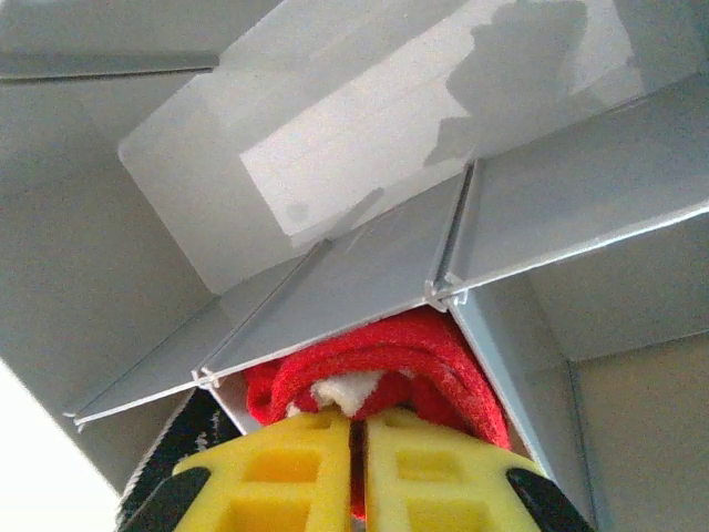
Question: In this picture, how far from the camera is the grey divided tray near [366, 266], in cm? Round it. Write numbers in words.
Answer: Eleven centimetres.

Question: In this picture, how far from the camera is the black striped sock near [166, 454], in cm? Round it. Write numbers in words.
Answer: Thirteen centimetres.

Question: In this picture, how far from the camera is the red sock near [427, 360], in cm? Round it. Write numbers in words.
Answer: Seven centimetres.

Question: In this picture, how far from the camera is the spot at pixel [126, 356], in cm? Round it. Write numbers in words.
Answer: Fifteen centimetres.

Question: In this picture, how far from the camera is the spot at pixel [94, 161], in cm? Round it. Write numbers in words.
Answer: Seventeen centimetres.

